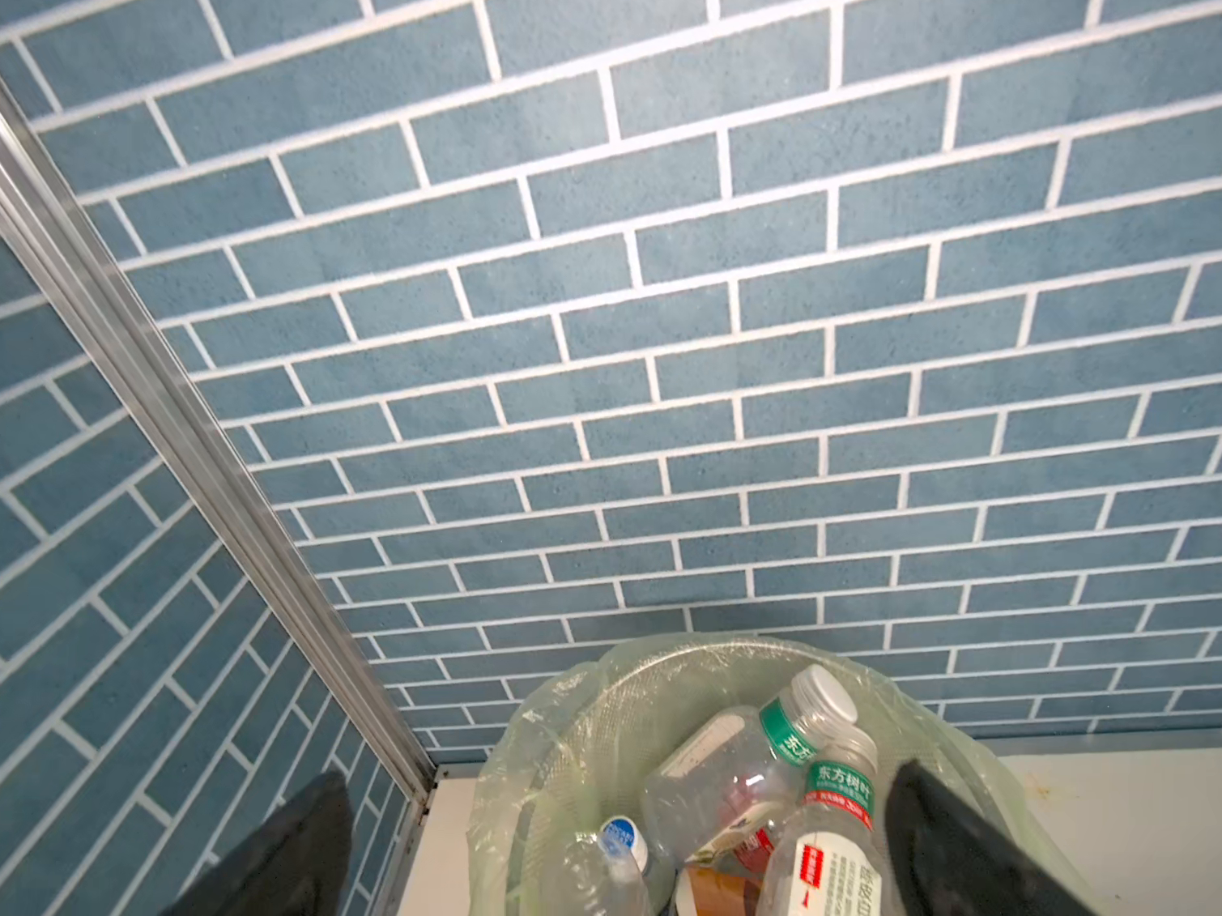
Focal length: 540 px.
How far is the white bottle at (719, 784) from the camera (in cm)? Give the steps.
True span ≈ 17.1 cm
Opposite edges: (646, 834), (850, 697)
Apparent span = √((850 − 646)² + (834 − 697)²) = 246 px
Distance from the camera = focal length × true span / apparent span = 540 × 17.1 / 246 = 37.5 cm
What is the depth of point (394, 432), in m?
0.46
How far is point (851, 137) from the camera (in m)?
0.32
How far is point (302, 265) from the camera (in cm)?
38.6
